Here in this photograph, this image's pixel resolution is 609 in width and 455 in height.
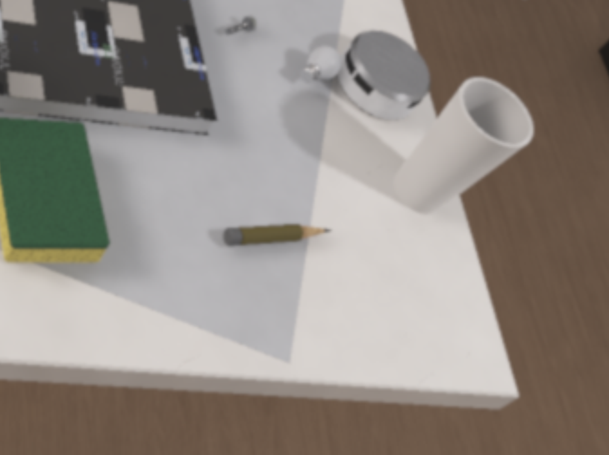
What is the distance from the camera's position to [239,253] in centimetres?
74.1

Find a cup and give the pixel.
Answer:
[463, 145]

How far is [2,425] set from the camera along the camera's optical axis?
1.344m

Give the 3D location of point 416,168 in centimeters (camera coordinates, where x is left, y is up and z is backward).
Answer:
(-9.4, 5.0, -83.5)

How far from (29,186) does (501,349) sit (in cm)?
41.1

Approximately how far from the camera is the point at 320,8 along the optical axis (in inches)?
37.67

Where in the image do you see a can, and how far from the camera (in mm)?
(384, 74), 887 mm

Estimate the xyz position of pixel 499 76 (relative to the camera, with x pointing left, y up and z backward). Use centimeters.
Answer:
(-46.9, 36.4, -240.8)

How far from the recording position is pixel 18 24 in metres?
0.734

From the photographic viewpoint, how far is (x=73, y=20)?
0.763 metres

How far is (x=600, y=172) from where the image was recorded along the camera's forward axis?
2.386 meters

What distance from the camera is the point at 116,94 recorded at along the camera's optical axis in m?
0.742

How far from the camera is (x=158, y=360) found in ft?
2.154

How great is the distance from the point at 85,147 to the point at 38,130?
0.117 ft

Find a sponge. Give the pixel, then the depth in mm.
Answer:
(46, 192), 655 mm

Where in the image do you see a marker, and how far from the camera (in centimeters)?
(270, 233), 74.9 centimeters
